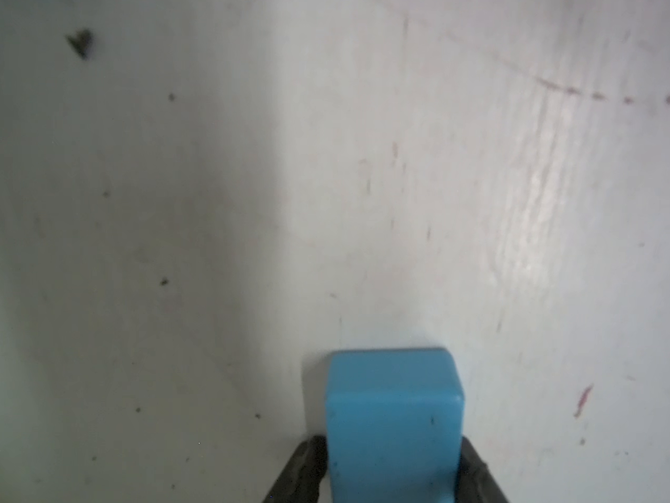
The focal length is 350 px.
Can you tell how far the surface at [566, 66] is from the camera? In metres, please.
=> Roughly 0.057 m.
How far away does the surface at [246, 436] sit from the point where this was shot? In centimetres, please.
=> It's 9.7 cm away.
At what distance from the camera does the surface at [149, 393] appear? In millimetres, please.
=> Looks like 95 mm.
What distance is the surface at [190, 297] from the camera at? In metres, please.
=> Looks like 0.083 m.
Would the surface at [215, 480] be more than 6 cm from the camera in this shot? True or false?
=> True.
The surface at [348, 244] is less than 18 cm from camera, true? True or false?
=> True.
